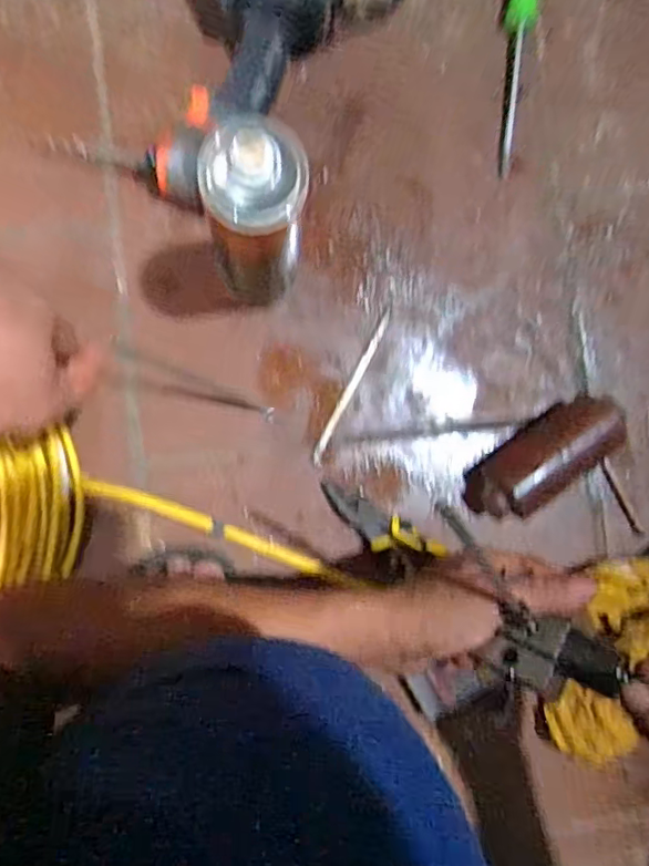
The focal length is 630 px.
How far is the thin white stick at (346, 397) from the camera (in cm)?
55.4
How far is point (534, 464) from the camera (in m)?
0.520
